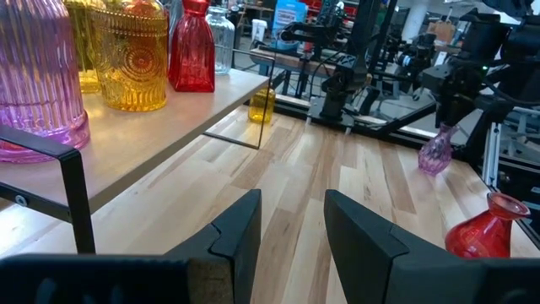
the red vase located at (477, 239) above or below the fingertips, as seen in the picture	below
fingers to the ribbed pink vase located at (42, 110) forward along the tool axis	7 centimeters
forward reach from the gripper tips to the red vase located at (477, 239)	19 centimeters
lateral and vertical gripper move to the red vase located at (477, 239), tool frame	right: 25 centimeters, down: 16 centimeters
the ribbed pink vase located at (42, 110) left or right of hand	left
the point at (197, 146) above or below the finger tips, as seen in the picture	above
